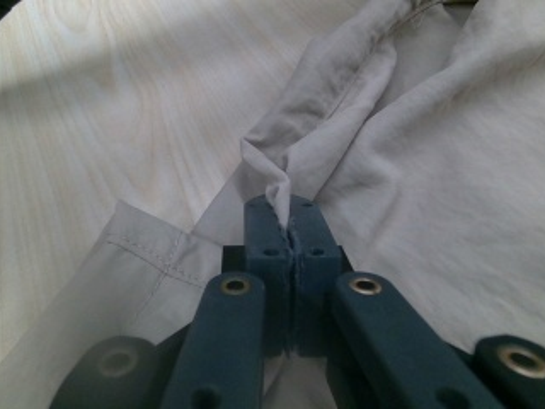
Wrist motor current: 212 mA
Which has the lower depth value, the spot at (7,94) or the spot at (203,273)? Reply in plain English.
Between the spot at (7,94) and the spot at (203,273), the one more in the foreground is the spot at (203,273).
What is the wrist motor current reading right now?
212 mA
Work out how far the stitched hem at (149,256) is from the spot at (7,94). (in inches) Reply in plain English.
The direct distance between the stitched hem at (149,256) and the spot at (7,94) works out to 5.8 inches.
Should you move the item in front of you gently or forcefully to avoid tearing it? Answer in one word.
Gently
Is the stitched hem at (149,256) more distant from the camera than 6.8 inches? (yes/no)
No
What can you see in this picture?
Dark gripper fingers are pinching a fold of light grey stitched fabric that lies on a pale wood-grain surface.
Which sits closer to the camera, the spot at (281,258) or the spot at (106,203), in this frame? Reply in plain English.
In the comparison between the spot at (281,258) and the spot at (106,203), the closer to the camera is the spot at (281,258).
